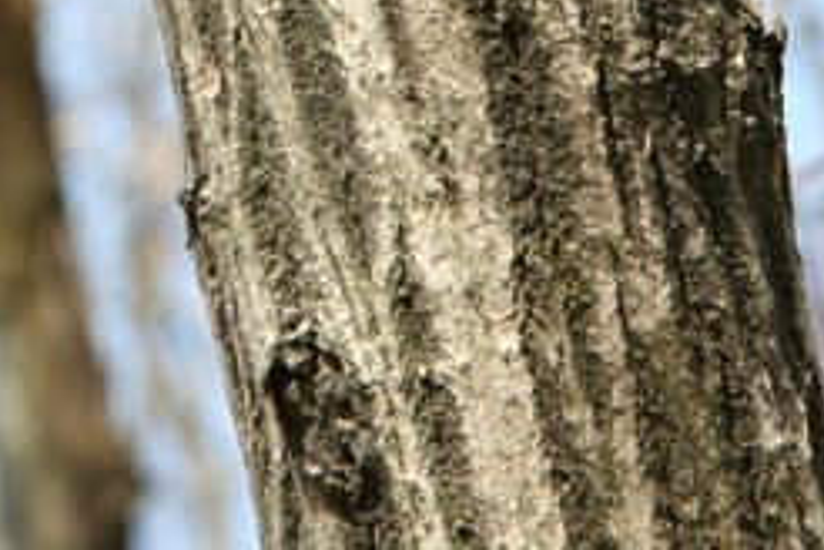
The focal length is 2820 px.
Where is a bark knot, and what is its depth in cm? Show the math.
Position in the image: (326, 427)
Edge pixels: (289, 337), (366, 521)
Span in pixels = √((366 − 289)² + (521 − 337)²) = 199 px
Physical span ≈ 4.8 cm
Distance from the camera = focal length × physical span ÷ span in pixels = 2820 × 4.8 ÷ 199 = 68.0 cm
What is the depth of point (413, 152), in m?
0.675
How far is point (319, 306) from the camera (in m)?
0.678
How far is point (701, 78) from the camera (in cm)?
68.0
